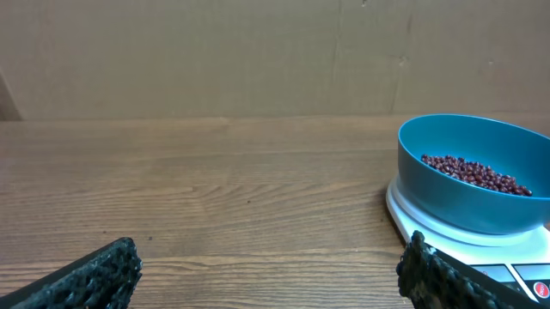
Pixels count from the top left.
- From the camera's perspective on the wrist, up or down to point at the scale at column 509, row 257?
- Down.
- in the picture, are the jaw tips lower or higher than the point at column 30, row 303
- Higher.
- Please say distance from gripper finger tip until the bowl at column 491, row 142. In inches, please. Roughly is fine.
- Around 15 inches.
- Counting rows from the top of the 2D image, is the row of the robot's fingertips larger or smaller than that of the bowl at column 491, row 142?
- Larger.
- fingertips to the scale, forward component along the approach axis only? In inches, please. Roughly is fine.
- Around 5 inches.
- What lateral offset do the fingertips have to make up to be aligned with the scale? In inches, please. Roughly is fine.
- Right 9 inches.
